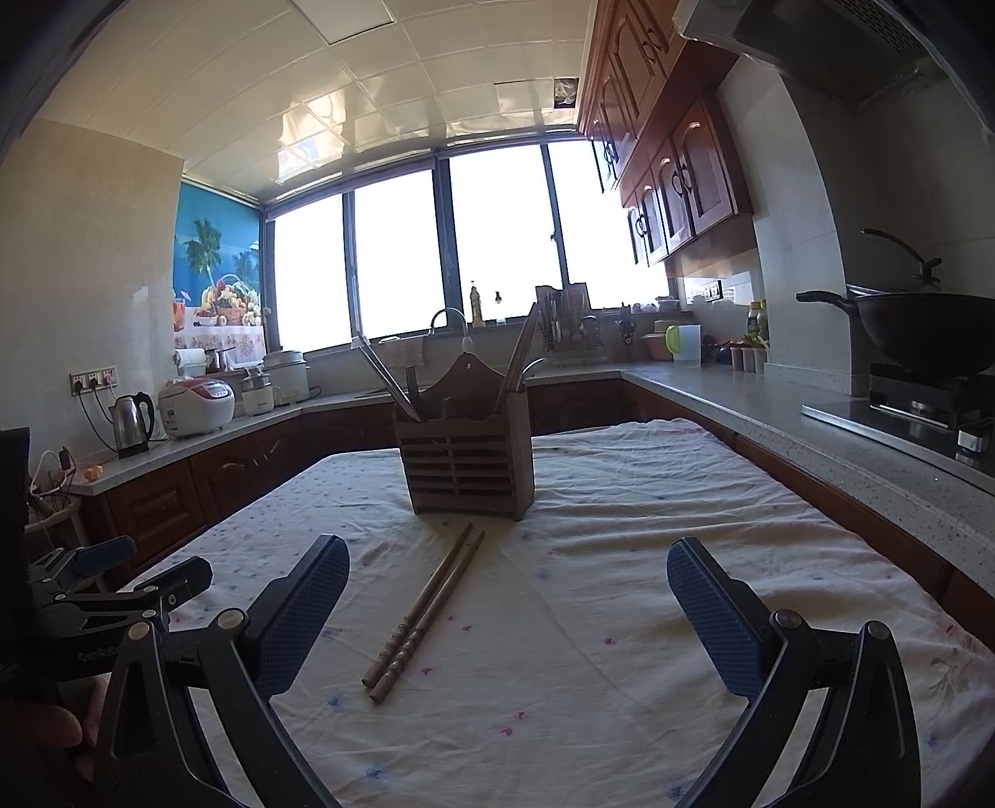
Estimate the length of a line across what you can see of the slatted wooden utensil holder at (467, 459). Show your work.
True size: about 19.1 cm
Opposite edges: (457, 357), (468, 512)
Size in the image = sqrt((468 - 457)^2 + (512 - 357)^2) = 155 px
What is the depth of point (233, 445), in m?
1.158
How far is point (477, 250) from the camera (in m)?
2.123
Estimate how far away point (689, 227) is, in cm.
108.0
